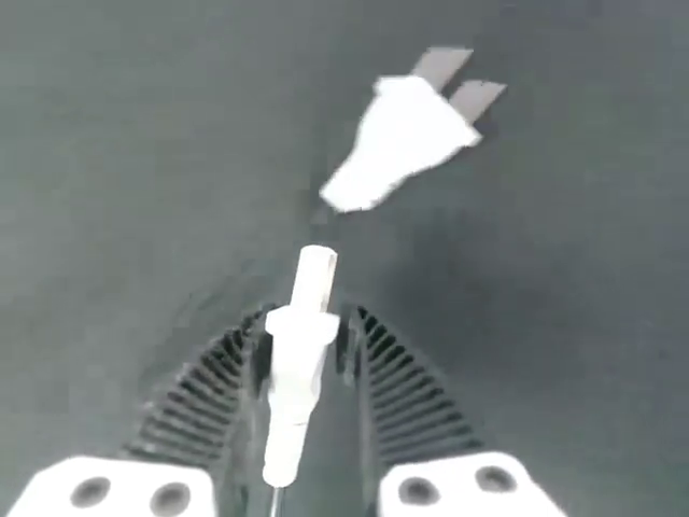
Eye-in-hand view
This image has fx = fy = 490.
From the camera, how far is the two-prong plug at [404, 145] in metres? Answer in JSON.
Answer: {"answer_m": 0.141}
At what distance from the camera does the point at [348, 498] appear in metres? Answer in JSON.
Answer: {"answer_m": 0.160}
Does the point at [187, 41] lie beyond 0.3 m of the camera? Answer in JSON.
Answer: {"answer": false}
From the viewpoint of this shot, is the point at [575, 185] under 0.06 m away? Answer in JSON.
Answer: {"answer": false}
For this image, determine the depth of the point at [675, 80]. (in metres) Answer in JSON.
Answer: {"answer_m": 0.137}
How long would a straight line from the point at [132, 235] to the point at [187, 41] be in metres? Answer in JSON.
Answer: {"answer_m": 0.058}
